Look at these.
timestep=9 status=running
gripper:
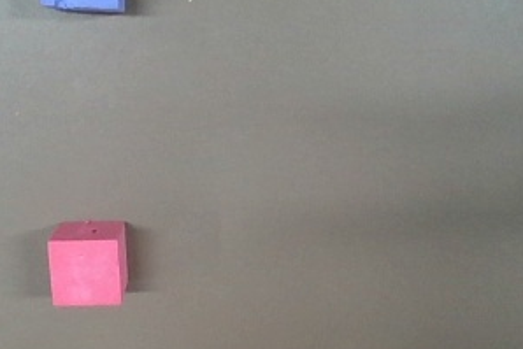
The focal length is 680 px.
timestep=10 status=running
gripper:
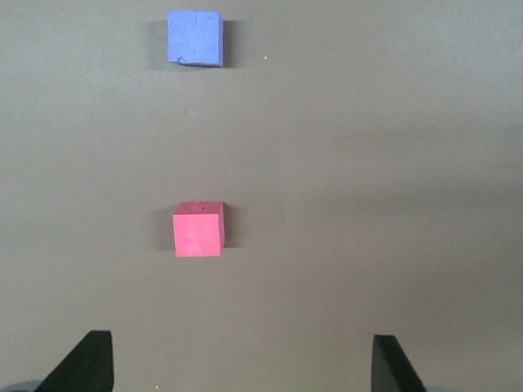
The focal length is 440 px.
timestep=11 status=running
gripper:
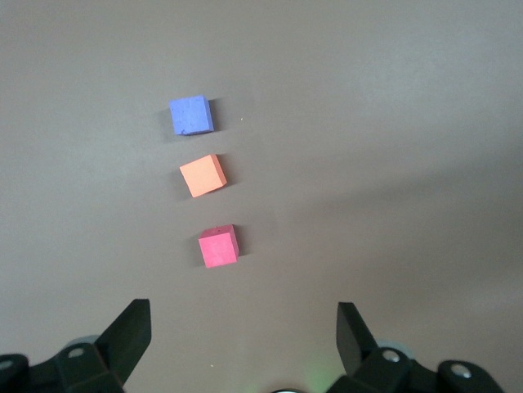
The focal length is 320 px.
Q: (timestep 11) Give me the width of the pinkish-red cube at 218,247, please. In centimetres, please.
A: Around 6.9 cm.
